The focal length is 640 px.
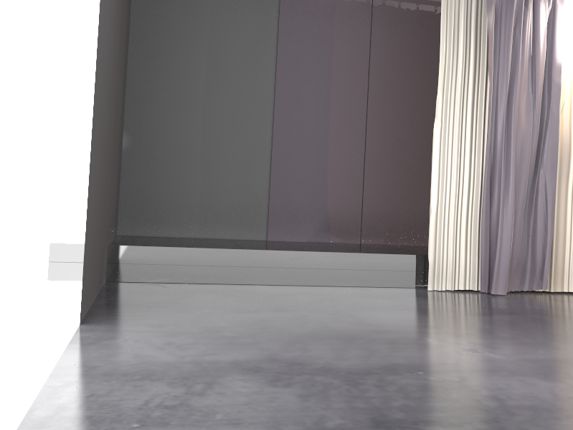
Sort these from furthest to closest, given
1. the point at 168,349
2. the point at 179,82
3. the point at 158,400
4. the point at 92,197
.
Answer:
the point at 179,82 → the point at 92,197 → the point at 168,349 → the point at 158,400

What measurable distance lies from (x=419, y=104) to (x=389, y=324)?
336 centimetres

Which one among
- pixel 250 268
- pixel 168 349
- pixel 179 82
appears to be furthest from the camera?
pixel 179 82

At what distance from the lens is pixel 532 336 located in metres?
3.91

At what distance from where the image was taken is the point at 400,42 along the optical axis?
6.69m

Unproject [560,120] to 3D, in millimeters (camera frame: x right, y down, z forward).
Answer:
(2544, -877, 5784)

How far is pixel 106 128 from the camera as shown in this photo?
4.47m

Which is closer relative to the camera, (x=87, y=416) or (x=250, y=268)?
(x=87, y=416)

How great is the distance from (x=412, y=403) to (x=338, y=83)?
14.9 ft

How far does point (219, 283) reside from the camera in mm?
5429

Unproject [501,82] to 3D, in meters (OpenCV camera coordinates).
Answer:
(1.91, -1.17, 5.52)

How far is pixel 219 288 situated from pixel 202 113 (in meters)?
1.99

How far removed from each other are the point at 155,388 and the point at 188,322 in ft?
4.11

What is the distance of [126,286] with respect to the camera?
5.05 meters

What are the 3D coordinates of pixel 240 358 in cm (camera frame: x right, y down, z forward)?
(-22, 68, 309)

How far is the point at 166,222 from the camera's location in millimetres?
6331

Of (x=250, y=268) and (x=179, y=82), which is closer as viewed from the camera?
(x=250, y=268)

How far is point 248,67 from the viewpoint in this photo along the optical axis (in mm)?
6416

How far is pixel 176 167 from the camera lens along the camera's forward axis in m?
6.33

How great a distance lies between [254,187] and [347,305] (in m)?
2.17

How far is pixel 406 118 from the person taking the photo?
265 inches

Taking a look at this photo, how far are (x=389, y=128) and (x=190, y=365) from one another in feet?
14.4

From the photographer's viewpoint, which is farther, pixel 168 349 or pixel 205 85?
pixel 205 85
